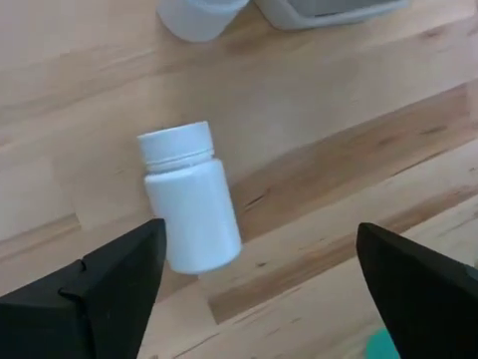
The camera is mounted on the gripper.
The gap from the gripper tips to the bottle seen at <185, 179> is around 5.6 centimetres.
